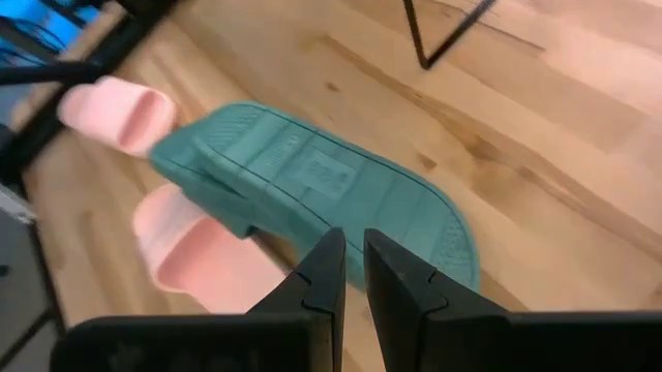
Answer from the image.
Operator: The top teal-green slide at column 311, row 191: more than 0.1 m from the lens or not? (yes/no)
Robot: Yes.
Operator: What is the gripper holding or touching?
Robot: Seemingly the edge of a teal slide
Operator: Estimate the depth separation of the spot at column 173, row 66 relative to the spot at column 177, row 210. A rough figure will do.
Robot: 0.18 m.
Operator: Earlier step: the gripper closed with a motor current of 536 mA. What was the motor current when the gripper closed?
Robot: The motor current was 536 mA when the gripper closed.
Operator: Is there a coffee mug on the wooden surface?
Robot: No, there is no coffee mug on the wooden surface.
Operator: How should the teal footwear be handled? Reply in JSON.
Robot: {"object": "teal slide", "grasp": "pinch the side edge of the sole", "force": "gentle to moderate", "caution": "lift slowly so the pink footwear is not dragged along"}
Operator: Give me the range from the camera to the spot at column 608, row 101. A rough figure will do.
Robot: 0.27 m.
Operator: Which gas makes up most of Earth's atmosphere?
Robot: Nitrogen makes up most of Earth's atmosphere.
